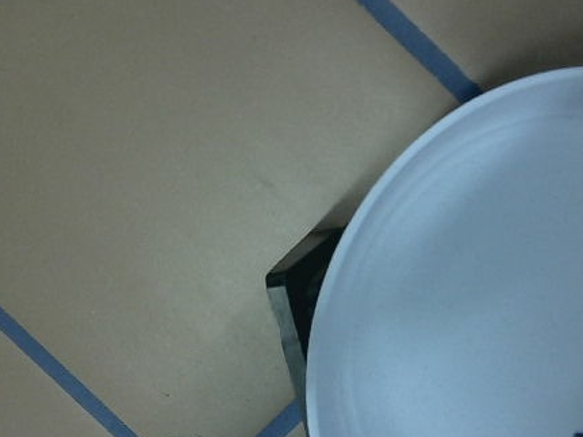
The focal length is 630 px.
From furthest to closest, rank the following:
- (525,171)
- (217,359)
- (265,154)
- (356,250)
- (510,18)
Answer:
(217,359) > (265,154) > (510,18) > (525,171) > (356,250)

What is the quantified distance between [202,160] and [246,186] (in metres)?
0.024

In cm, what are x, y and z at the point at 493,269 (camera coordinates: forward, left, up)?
(24.0, -7.8, -2.0)

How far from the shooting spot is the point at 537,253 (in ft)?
0.783

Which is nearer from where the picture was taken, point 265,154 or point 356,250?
point 356,250

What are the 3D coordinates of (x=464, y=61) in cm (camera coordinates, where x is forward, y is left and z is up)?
(26.0, -7.3, 6.6)

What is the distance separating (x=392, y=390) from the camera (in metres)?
0.237

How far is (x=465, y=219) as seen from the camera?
23.0 cm

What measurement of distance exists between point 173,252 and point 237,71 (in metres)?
0.090

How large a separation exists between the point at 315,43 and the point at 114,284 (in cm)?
14.9

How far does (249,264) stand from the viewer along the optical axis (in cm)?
29.4

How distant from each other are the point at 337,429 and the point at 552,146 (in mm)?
126

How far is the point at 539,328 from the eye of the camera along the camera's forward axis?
0.243 meters

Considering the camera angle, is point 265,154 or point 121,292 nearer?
point 265,154

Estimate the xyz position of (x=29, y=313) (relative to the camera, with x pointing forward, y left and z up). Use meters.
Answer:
(0.323, 0.131, -0.047)

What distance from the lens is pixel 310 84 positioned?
275 mm

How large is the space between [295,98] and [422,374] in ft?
0.423

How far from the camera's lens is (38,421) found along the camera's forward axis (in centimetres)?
33.3

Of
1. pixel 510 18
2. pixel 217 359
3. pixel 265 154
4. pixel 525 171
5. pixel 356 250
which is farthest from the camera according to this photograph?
pixel 217 359

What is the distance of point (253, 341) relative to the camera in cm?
30.0

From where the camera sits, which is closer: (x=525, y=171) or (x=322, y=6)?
(x=525, y=171)

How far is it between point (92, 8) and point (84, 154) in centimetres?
6.6

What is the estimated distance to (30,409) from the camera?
0.332 metres
